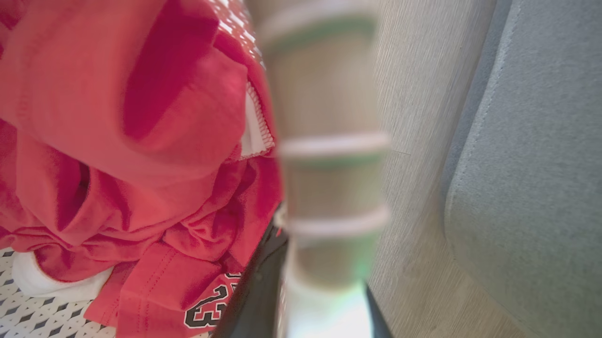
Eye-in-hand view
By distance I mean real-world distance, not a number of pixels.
Input: Distance, the spot at pixel 533,209 to the spot at pixel 466,246? Reply in plain English.
Output: Measured in 3D, the distance from the spot at pixel 533,209 to the spot at pixel 466,246 is 6.5 centimeters.
Input: Quick one: the spot at pixel 466,246 or the spot at pixel 429,279, which is farther out from the camera? Reply in plain English.
Output: As for the spot at pixel 429,279 and the spot at pixel 466,246, the farther away is the spot at pixel 429,279.
Input: Looking at this photo, what's the depth of the spot at pixel 533,209? Reply in plain English.
Output: From the lens, the spot at pixel 533,209 is about 14.6 centimeters away.
Input: Does the spot at pixel 478,213 sit beyond the 30 centimeters mark from the camera?
Output: No.
Input: Straight-line distance, the spot at pixel 429,279 to the spot at pixel 478,213? Reply in plain English.
Output: A string stretched from the spot at pixel 429,279 to the spot at pixel 478,213 would measure 22.8 centimeters.
Input: What's the as-the-crow-flies distance from the spot at pixel 473,261 to the spot at pixel 494,27? Reply in plain English.
Output: The direct distance between the spot at pixel 473,261 and the spot at pixel 494,27 works out to 24.4 centimeters.
Input: How far is the spot at pixel 494,27 from me, looking through this camera? Reply in plain English.
Output: The spot at pixel 494,27 appears at a camera distance of 24.1 centimeters.
Input: What's the distance to the spot at pixel 512,57 from the camera position? Reply in plain English.
Output: The spot at pixel 512,57 sits 19.9 centimeters from the camera.
